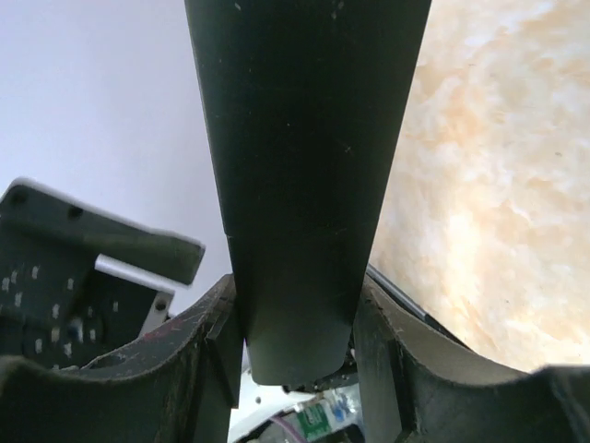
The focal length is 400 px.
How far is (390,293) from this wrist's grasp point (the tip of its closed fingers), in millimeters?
381

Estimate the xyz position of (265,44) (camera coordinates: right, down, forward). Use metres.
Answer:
(-0.005, -0.027, 0.062)

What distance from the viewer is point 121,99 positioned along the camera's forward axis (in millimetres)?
592

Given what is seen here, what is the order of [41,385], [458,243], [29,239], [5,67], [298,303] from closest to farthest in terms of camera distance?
[41,385], [298,303], [29,239], [458,243], [5,67]

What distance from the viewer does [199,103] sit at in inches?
24.74

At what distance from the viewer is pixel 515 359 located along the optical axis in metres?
0.31

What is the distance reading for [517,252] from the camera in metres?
0.28

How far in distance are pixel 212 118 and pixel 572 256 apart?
0.804 ft

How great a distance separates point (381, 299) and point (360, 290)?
1.1cm

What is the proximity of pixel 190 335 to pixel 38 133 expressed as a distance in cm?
61.2

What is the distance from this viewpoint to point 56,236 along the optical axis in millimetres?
195

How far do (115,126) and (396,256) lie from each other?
17.64 inches

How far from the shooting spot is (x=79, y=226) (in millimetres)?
190

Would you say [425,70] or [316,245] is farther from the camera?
[425,70]

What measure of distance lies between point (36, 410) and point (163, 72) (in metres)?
0.63

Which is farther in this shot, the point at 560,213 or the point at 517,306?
the point at 517,306

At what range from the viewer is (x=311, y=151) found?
77mm

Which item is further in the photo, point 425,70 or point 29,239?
point 425,70

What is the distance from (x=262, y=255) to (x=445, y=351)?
46mm

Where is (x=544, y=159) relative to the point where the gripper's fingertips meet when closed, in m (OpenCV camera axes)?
(0.148, -0.059, 0.083)

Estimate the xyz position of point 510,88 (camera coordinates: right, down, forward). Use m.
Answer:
(0.134, -0.083, 0.241)

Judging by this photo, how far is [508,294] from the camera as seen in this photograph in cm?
29.5

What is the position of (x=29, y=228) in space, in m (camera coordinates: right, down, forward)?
(-0.130, 0.003, 0.199)

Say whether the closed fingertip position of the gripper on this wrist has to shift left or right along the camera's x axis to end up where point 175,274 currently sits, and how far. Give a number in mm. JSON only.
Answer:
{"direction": "left", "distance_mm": 58}

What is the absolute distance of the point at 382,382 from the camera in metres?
0.09

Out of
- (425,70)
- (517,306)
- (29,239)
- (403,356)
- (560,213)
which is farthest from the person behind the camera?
(425,70)

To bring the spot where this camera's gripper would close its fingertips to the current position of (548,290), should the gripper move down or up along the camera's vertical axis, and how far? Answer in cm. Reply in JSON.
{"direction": "down", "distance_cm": 2.4}
